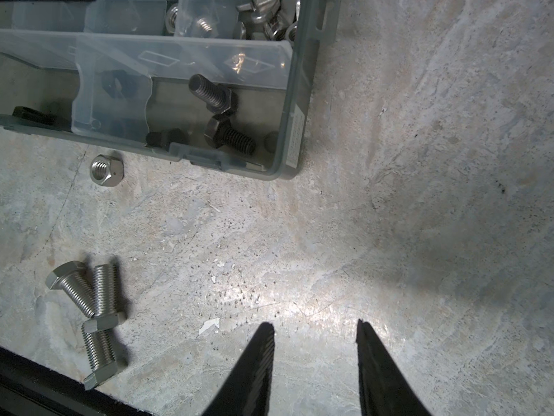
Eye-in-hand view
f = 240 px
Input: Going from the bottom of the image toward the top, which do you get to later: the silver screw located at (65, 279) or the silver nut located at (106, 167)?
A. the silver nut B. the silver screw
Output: A.
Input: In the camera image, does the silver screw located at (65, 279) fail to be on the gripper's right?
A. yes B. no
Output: A.
